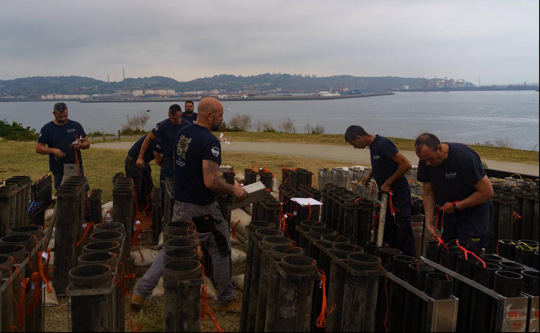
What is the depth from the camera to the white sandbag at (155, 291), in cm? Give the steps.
Edge pixels: (133, 288), (163, 288)
True size across the line of sight ≈ 35.0 cm
Size in pixels = 163 − 133 = 30 px
Focal length ≈ 430 px
Distance = focal length × true size / size in pixels = 430 × 35.0 / 30 = 501.7 cm
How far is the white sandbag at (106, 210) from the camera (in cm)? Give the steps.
Edge pixels: (108, 202), (108, 221)
True size across the line of sight ≈ 36.3 cm
Size in pixels = 221 − 202 = 19 px
Distance = focal length × true size / size in pixels = 430 × 36.3 / 19 = 821.5 cm
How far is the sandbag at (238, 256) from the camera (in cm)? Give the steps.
Edge pixels: (235, 248), (235, 263)
True size across the line of sight ≈ 22.8 cm
Size in pixels = 263 − 248 = 15 px
Distance = focal length × true size / size in pixels = 430 × 22.8 / 15 = 653.6 cm
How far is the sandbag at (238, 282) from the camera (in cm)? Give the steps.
Edge pixels: (241, 273), (241, 290)
True size across the line of sight ≈ 22.2 cm
Size in pixels = 290 − 273 = 17 px
Distance = focal length × true size / size in pixels = 430 × 22.2 / 17 = 561.5 cm
